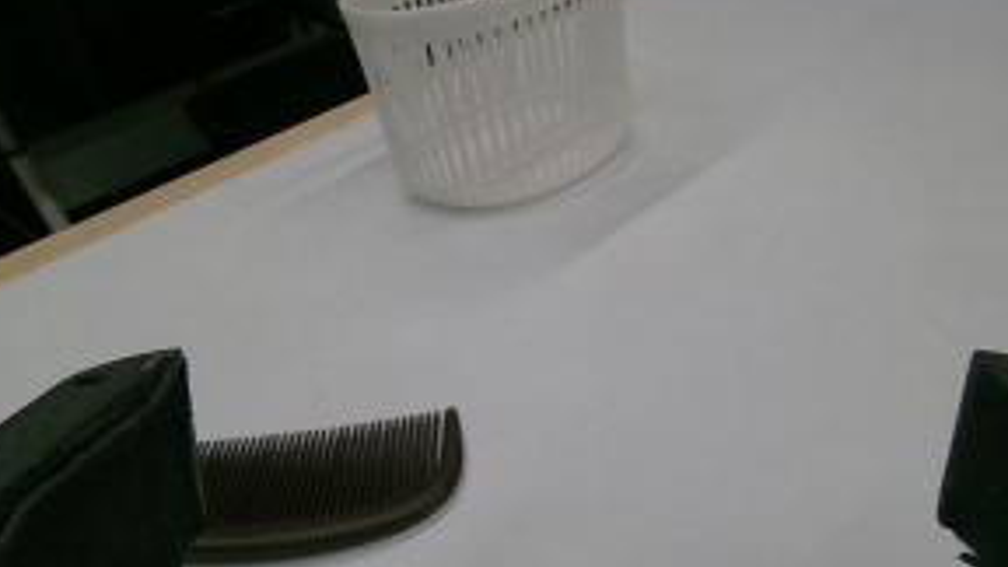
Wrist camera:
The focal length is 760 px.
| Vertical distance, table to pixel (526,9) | 0.084 meters. |
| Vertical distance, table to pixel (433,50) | 0.077 meters. |
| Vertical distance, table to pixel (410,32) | 0.085 meters. |
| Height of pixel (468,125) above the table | 0.043 meters. |
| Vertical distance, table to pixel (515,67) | 0.063 meters. |
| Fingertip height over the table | 0.088 meters. |
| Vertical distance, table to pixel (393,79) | 0.065 meters. |
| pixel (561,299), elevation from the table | 0.000 meters. |
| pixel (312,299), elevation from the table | 0.000 meters. |
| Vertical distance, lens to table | 0.160 meters. |
